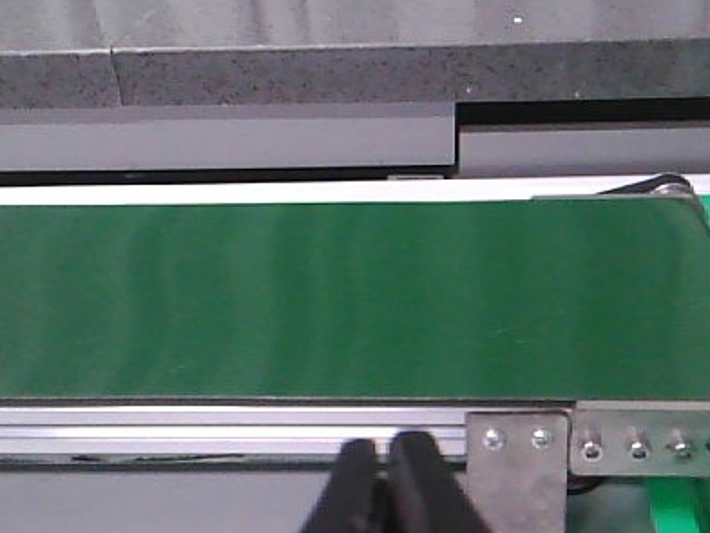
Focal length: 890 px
(1) If you measured from the camera, would the spot at column 370, row 445 or the spot at column 509, row 98 be closer?
Solution: The spot at column 370, row 445 is nearer.
(2) Find out if the spot at column 343, row 466 is farther than 0.16 m from the camera
Solution: No
(3) Kindly provide the distance between the spot at column 343, row 466 and the spot at column 509, row 98.
Solution: Roughly 0.492 m.
(4) Estimate the distance between the camera and the spot at column 278, row 189.
Solution: 0.611 m, roughly.
(5) Please estimate how far the spot at column 535, row 73 lies from the spot at column 370, row 445.
Solution: Somewhere around 0.480 m.
(6) Depth to the spot at column 681, row 407, please.
Solution: Close to 0.280 m.
(7) Is distance camera to the spot at column 535, row 73 smaller than 1 m?
Solution: Yes
